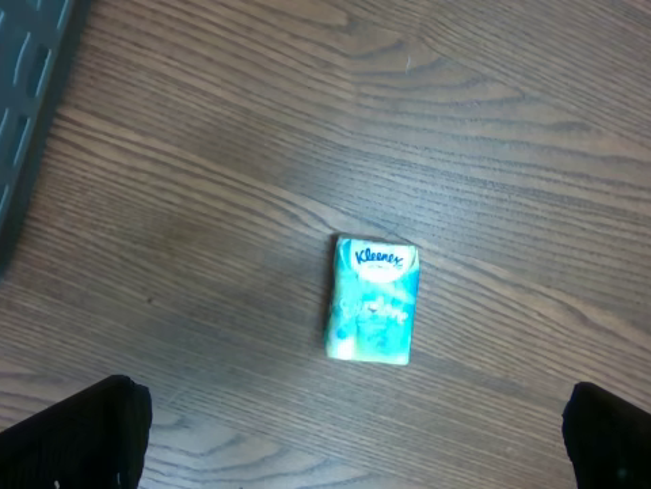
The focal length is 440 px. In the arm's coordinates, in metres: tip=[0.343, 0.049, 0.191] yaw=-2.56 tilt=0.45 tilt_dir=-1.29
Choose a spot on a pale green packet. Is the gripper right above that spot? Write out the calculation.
Pale green packet: at (376, 266)
Going straight down, the gripper lands at: (309, 288)
Offset right in the picture ≈ 0.038 m
Offset up in the picture ≈ 0.017 m
Picture right, in the arm's axes = (cos(yaw), sin(yaw)) = (cos(-2.56), sin(-2.56)) = (-0.836, -0.549)
Picture up, in the arm's axes = (-sin(yaw), cos(yaw)) = (0.549, -0.836)
Move = offset right * picture right + offset up * picture up = 0.038 * (-0.836, -0.549) + 0.017 * (0.549, -0.836) = (-0.022, -0.035) m
Target = tip + move = (0.343, 0.049) + (-0.022, -0.035) = (0.321, 0.014) m
Length of the move = sqrt((-0.022)^2 + (-0.035)^2) = 0.041 m
Lined up (within 0.02 m)? 0.041 >= 0.02, so no
